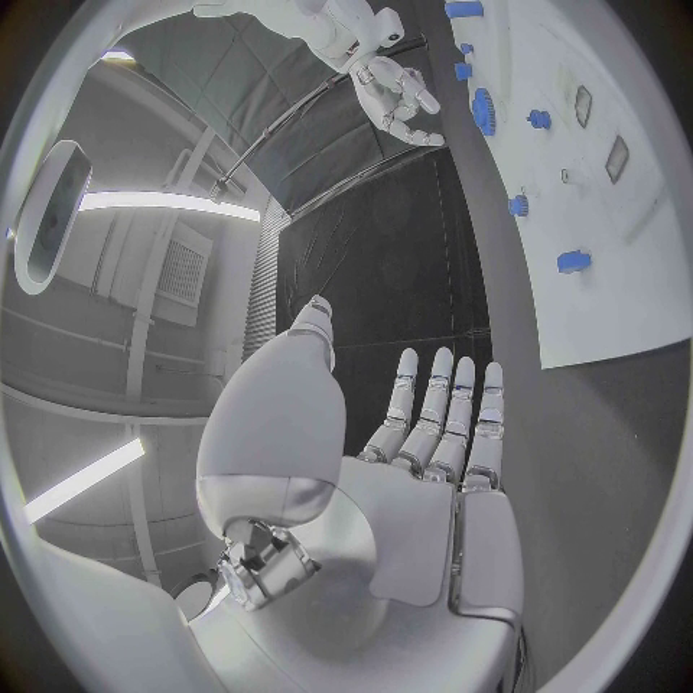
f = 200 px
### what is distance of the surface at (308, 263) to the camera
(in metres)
It's about 1.18 m away.

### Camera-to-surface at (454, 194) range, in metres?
0.71 m, roughly.

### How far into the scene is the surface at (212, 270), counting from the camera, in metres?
About 1.94 m from the camera.

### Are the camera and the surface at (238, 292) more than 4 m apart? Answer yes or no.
No.

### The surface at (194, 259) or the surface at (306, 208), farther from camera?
Farther: the surface at (194, 259)

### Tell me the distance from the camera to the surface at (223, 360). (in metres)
Looks like 1.85 m.

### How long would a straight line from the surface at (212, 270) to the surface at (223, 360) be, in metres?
approx 0.88 m

